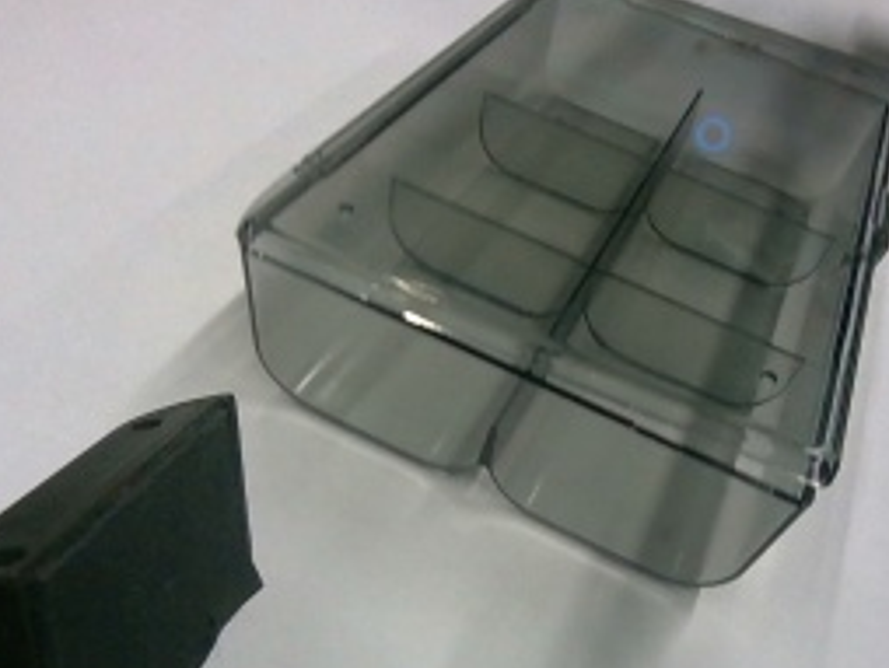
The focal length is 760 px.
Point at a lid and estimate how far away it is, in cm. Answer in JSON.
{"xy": [565, 253], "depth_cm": 23.9}
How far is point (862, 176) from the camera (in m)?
0.234
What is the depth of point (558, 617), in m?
0.164
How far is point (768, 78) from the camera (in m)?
0.261
